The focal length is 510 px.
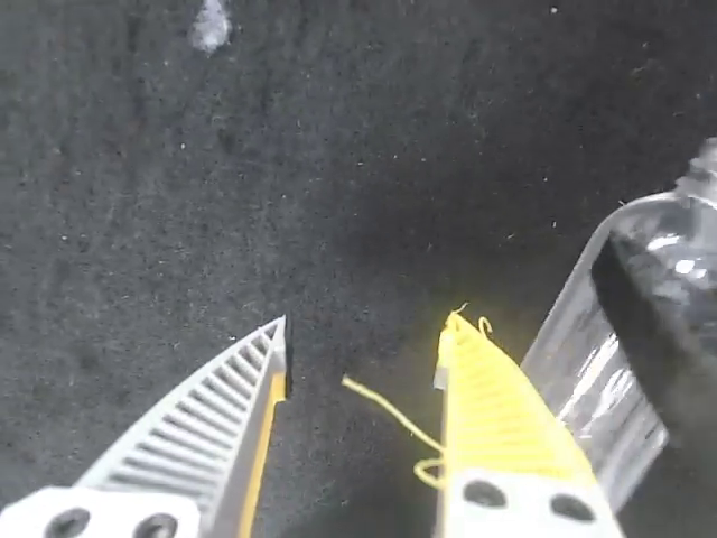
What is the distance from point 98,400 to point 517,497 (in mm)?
142

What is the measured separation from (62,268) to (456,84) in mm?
124

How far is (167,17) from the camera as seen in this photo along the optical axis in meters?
0.128

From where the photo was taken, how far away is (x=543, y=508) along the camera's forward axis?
0.228 feet

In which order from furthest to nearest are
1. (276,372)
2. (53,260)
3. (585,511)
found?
(53,260), (276,372), (585,511)

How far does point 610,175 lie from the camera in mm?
146

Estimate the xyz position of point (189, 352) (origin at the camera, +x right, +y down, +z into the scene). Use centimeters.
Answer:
(-4.9, 2.9, 16.2)

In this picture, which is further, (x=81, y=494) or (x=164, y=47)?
(x=164, y=47)

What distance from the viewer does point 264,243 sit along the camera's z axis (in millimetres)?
150

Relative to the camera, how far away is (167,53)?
13.1 cm

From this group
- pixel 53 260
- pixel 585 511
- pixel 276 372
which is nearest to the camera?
pixel 585 511

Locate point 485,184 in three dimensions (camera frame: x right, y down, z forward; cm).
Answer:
(4.0, -2.2, 14.6)

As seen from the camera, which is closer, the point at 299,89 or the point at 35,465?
the point at 299,89

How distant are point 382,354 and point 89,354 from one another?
9.3cm

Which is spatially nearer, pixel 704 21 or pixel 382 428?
pixel 704 21

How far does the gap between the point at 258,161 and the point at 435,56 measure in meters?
0.055

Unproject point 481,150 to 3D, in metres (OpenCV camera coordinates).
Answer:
(0.038, -0.031, 0.142)

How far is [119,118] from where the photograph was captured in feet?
0.447

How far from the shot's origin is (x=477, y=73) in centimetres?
13.5

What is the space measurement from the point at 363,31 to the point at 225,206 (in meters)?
0.060

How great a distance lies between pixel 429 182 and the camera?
5.70 inches

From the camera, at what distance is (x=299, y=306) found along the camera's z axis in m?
0.157

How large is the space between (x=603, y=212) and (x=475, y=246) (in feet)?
0.124
